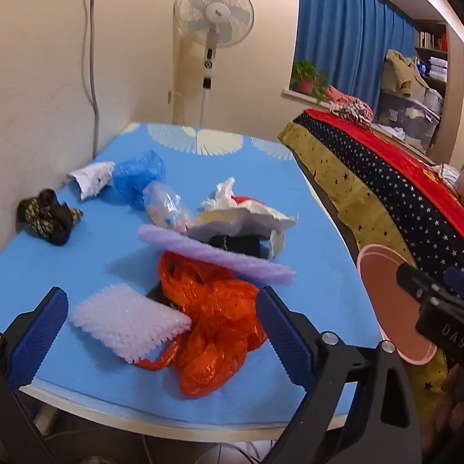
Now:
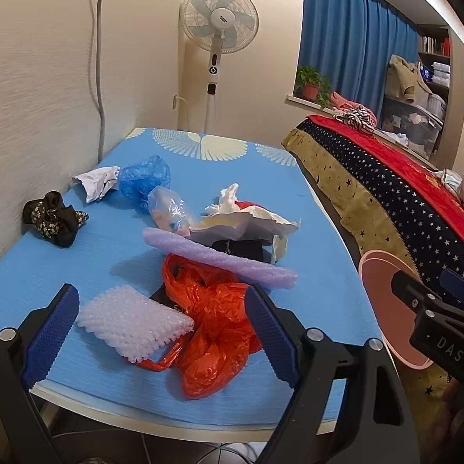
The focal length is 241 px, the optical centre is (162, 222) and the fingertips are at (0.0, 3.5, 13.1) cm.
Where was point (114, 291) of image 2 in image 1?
[109, 289]
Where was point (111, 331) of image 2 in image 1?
[107, 331]
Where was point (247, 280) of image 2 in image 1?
[245, 277]
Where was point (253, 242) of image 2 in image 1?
[250, 237]
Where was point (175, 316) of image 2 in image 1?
[171, 315]
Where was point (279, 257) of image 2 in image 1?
[276, 252]
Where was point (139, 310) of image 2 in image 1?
[135, 309]
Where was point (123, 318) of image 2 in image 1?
[119, 317]
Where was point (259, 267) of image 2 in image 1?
[256, 264]
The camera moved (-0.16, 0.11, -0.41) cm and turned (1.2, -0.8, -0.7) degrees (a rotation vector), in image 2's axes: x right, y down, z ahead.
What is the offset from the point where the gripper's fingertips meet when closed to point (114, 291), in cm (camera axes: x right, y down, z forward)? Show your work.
Match in image 1: (109, 289)
Lens distortion: small
With the camera's turn undone = (109, 289) rotated by (-1.2, 0.8, 0.7) degrees = (111, 294)
Parallax in x = 111 - 114 = -3 px, too small to triangulate
Depth: about 21.5 cm
Right of the camera: about -4.5 cm
Down from the camera: about 6.4 cm
Offset = (right, down, depth) - fingertips = (-4.5, 6.4, 21.5) - (0.0, 3.5, 13.1) = (-4.5, 2.9, 8.4) cm
Between the fingers? no
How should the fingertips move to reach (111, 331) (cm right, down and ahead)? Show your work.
Match in image 1: (107, 331)
Lens distortion: too large to triangulate
Depth: about 16.1 cm
Right of the camera: about -3.8 cm
Down from the camera: about 8.0 cm
Offset = (right, down, depth) - fingertips = (-3.8, 8.0, 16.1) - (0.0, 3.5, 13.1) = (-3.8, 4.5, 3.0) cm
Between the fingers? no
